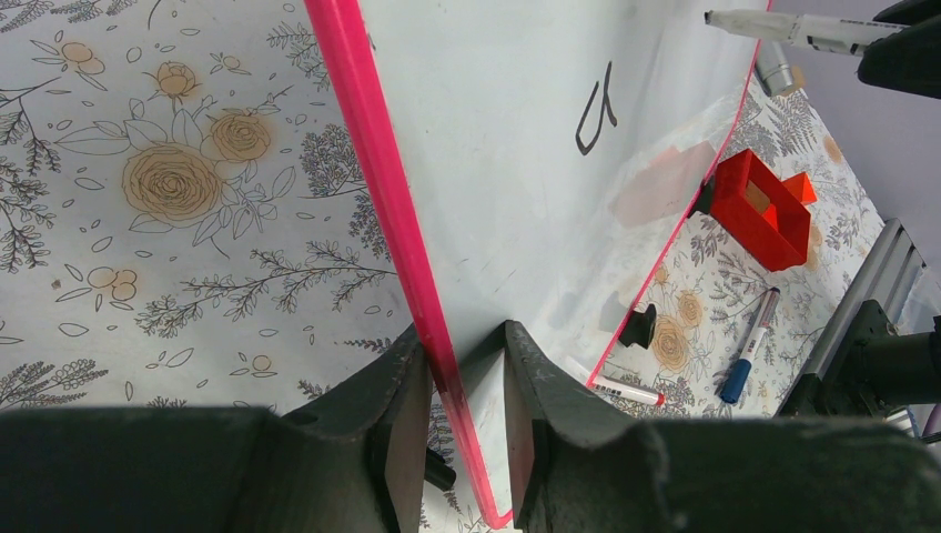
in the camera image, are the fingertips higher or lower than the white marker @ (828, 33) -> The fingertips are lower in the camera image.
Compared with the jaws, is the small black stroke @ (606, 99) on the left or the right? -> The small black stroke @ (606, 99)? right.
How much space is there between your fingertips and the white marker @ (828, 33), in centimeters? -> I'd put it at 15.2 centimeters.
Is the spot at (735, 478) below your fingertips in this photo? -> Yes.
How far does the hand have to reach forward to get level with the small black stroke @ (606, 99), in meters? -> Close to 0.058 meters.
